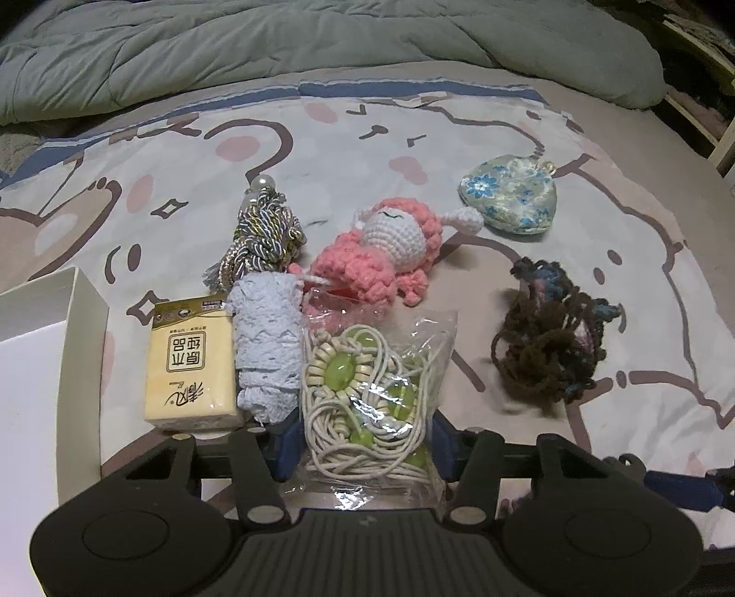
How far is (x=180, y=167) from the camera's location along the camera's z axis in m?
0.268

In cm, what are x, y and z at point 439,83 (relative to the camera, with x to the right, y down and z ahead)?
(11.0, -38.3, 40.9)

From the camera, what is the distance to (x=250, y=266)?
7.50 inches

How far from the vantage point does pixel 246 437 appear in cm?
9.6

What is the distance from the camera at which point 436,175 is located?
29.1 cm

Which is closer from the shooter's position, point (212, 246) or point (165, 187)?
point (212, 246)

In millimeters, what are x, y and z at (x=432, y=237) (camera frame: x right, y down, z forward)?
(43, -63, 213)

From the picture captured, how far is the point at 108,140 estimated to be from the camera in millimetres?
272

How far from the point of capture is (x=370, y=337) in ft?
0.498

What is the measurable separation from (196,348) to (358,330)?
0.293 feet

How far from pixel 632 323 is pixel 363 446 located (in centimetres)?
26.0

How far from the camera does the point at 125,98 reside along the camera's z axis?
34.5cm

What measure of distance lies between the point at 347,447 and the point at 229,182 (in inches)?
9.88

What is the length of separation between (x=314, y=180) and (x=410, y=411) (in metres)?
0.224

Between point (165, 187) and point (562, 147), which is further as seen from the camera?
point (562, 147)

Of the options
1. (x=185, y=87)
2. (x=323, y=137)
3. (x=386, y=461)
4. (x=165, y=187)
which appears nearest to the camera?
(x=386, y=461)

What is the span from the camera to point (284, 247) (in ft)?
0.667

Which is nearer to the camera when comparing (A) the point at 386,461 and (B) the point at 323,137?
(A) the point at 386,461

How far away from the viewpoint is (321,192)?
0.268m

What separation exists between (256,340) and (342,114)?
0.295m

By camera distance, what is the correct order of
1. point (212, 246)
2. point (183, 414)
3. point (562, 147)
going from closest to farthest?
point (183, 414) < point (212, 246) < point (562, 147)

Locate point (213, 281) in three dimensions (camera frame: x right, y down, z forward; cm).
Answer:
(-9.7, -3.4, 20.0)

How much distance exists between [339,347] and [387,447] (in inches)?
1.87
